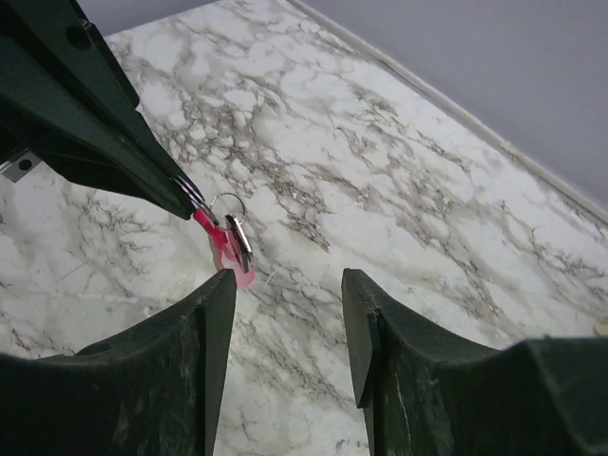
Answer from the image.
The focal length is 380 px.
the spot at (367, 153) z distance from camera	54.0 centimetres
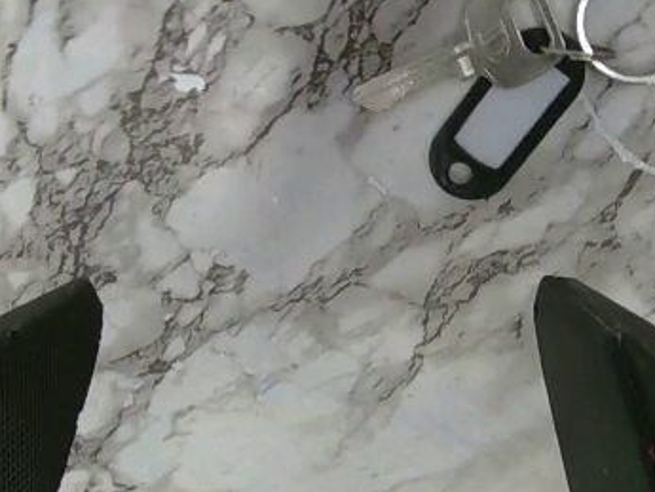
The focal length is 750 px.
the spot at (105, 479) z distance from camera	26.6 centimetres
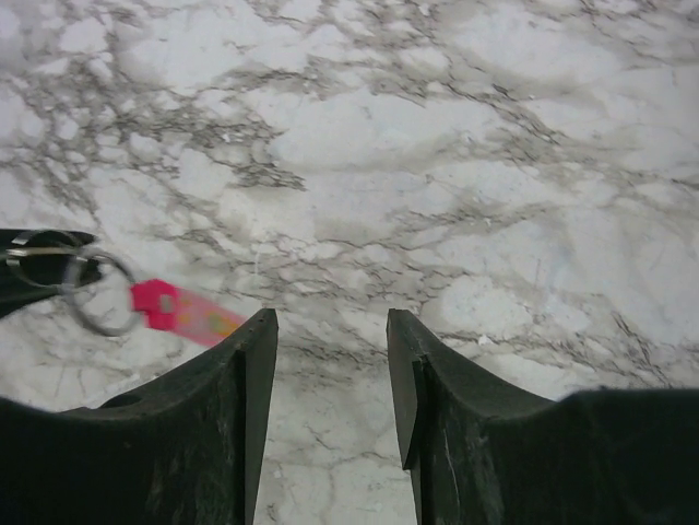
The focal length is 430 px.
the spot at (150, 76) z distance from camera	41.0 centimetres
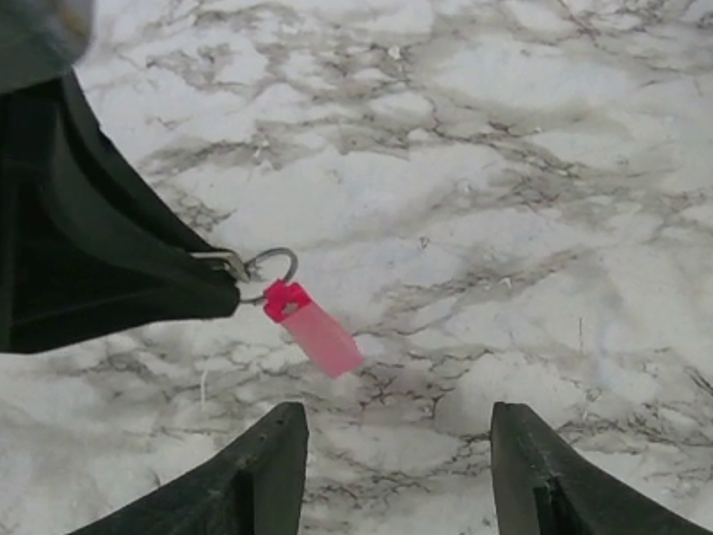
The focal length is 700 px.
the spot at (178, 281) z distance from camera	23.8 centimetres
